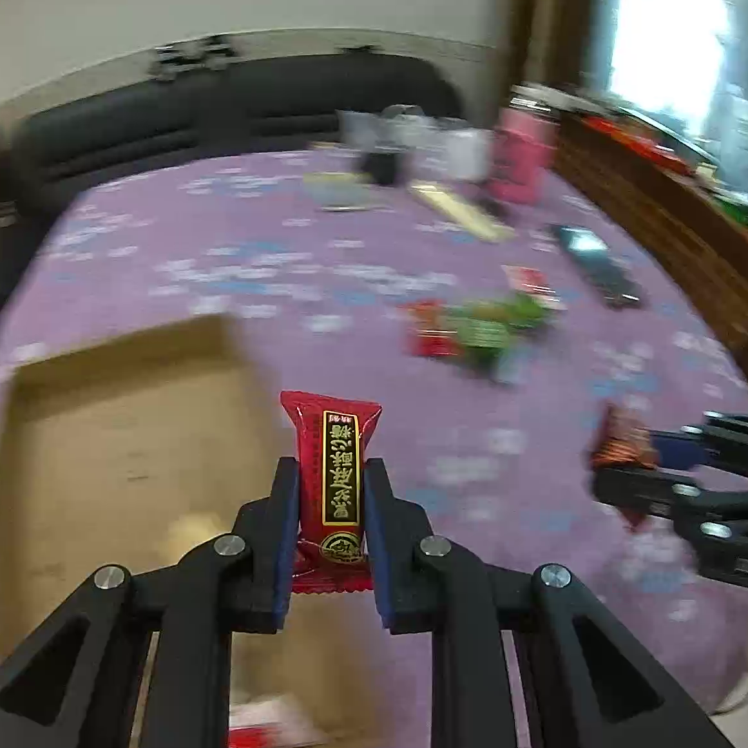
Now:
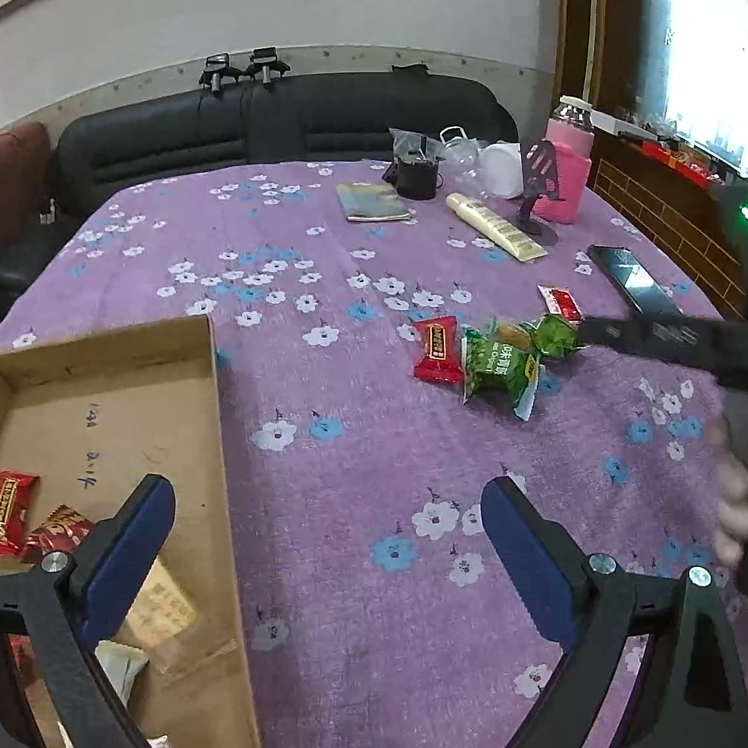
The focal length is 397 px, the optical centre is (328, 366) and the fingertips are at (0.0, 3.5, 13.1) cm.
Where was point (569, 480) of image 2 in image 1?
[549, 431]
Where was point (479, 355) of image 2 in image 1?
[465, 331]
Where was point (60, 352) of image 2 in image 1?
[81, 360]
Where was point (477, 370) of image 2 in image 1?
[465, 344]
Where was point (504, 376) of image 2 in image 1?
[489, 348]
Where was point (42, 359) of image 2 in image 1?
[63, 368]
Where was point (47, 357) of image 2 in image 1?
[68, 365]
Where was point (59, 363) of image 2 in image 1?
[77, 370]
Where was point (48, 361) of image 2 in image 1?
[67, 369]
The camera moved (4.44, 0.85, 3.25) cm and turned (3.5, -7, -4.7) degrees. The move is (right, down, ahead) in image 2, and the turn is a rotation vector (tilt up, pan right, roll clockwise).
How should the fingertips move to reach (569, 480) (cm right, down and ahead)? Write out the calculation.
Same point in image 1: (549, 431)
Lens distortion: too large to triangulate
Depth ≈ 20.8 cm
Right of the camera ≈ 15.1 cm
Down from the camera ≈ 7.1 cm
Offset = (right, down, depth) - fingertips = (15.1, 7.1, 20.8) - (0.0, 3.5, 13.1) = (15.1, 3.6, 7.7) cm
Is that point where the fingertips would close? no
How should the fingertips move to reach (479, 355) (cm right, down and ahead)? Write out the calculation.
Same point in image 1: (465, 331)
Lens distortion: small
With the camera's turn undone = (465, 331) rotated by (-3.5, 7, 4.7) degrees = (523, 368)
Shift in x = 523 - 479 = 44 px
Pixels from centre = 523 - 328 = 195 px
Depth = (focal length * move right - pixels from centre * move ahead) / shift = (397 * 4.44 - 195 * 3.25) / 44 = (1762.68 - 633.75) / 44 = 1128.93 / 44 = 25.7 cm
Right of the camera ≈ 10.4 cm
Down from the camera ≈ -0.7 cm
Offset = (right, down, depth) - fingertips = (10.4, -0.7, 25.7) - (0.0, 3.5, 13.1) = (10.4, -4.2, 12.6) cm
Is that point where the fingertips would close? no
